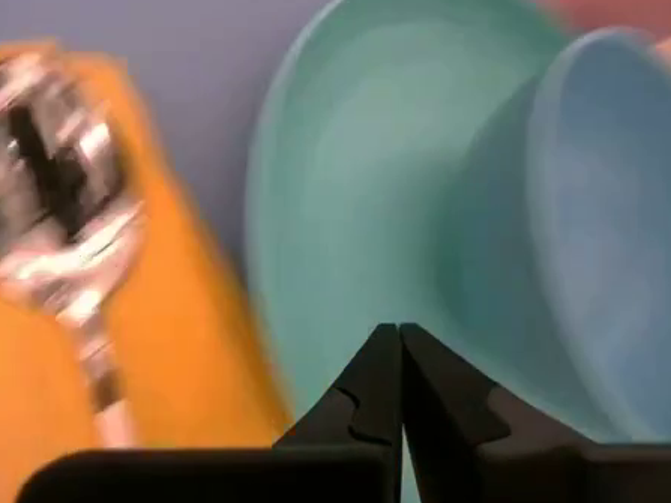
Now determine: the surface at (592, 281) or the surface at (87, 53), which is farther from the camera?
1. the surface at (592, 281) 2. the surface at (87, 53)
1

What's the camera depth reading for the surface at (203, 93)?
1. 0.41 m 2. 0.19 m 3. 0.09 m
2

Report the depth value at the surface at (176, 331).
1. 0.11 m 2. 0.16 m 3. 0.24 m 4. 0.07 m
2

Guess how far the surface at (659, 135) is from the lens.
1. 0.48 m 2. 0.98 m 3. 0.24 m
3

